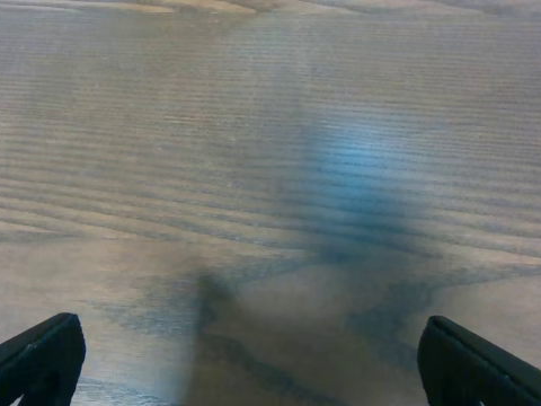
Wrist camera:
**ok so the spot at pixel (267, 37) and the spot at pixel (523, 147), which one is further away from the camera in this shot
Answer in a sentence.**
The spot at pixel (267, 37) lies farther out.

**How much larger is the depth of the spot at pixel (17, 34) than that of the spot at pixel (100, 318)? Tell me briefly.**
Looks like 3.7 in.

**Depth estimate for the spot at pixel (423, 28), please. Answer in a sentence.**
The camera is 10.1 in from the spot at pixel (423, 28).

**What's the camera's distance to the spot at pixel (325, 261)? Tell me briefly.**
Roughly 7.3 in.

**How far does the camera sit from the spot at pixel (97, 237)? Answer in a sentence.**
I'd estimate 7.6 in.

